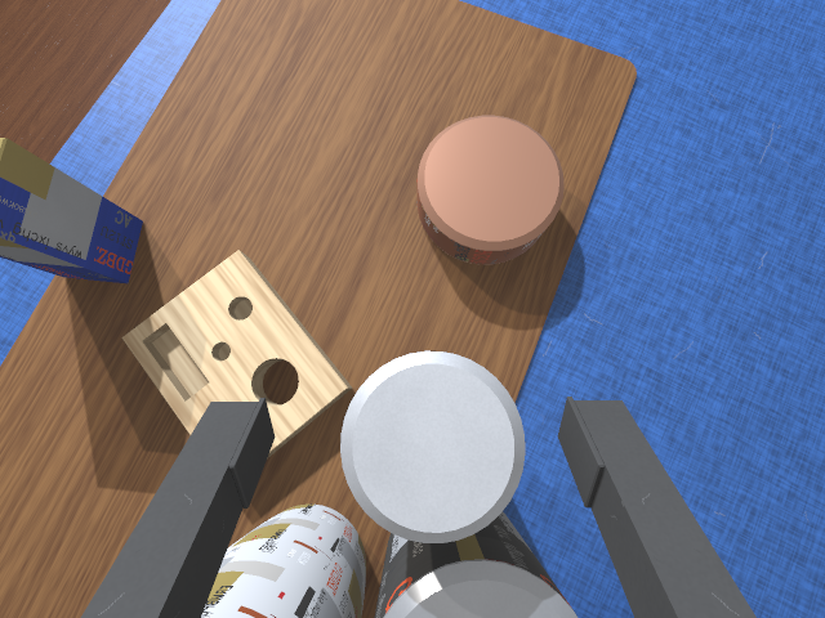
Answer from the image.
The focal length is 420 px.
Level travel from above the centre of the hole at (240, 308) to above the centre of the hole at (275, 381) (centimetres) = 4.8 centimeters
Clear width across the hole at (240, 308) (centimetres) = 1.4 centimeters
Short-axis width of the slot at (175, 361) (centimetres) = 1.7 centimeters
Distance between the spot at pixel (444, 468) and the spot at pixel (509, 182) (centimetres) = 17.5 centimeters
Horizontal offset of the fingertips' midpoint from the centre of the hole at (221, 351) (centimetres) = 11.4 centimeters
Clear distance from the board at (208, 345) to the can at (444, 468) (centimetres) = 1.9 centimeters
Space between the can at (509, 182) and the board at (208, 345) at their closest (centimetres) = 9.6 centimeters
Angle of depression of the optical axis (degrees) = 79°
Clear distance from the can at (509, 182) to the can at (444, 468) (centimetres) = 7.0 centimeters
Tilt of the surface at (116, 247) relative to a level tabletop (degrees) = 90°
